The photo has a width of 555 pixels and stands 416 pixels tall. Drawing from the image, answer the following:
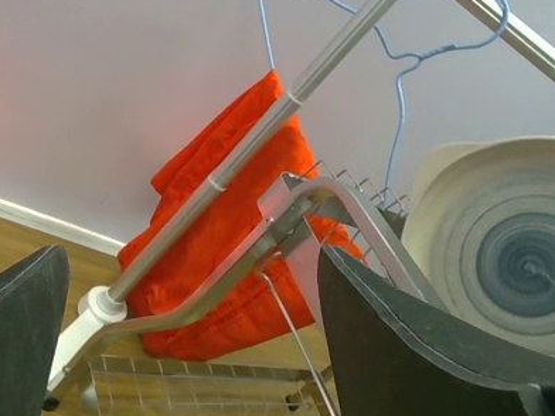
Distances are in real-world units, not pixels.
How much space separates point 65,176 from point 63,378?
296 mm

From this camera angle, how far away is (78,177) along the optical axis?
2.422 ft

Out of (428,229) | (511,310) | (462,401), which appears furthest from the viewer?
(428,229)

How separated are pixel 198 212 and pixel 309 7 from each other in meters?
0.284

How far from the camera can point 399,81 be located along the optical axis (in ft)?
2.511

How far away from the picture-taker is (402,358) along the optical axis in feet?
0.291

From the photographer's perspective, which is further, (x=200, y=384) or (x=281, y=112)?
(x=200, y=384)

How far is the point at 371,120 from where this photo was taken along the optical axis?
2.673 ft

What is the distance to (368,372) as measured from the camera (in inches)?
4.25

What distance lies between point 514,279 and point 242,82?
1.393 ft

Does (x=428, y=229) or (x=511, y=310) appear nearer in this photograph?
(x=511, y=310)

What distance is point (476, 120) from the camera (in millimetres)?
870

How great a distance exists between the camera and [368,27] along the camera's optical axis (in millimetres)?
506

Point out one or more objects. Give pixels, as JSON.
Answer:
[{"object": "blue wire hanger", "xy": [402, 105]}]

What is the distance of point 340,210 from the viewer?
368 mm

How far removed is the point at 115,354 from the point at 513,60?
672mm

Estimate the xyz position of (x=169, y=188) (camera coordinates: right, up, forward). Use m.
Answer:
(-0.138, 0.024, 0.696)

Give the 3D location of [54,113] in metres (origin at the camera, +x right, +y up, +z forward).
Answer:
(-0.280, 0.118, 0.668)
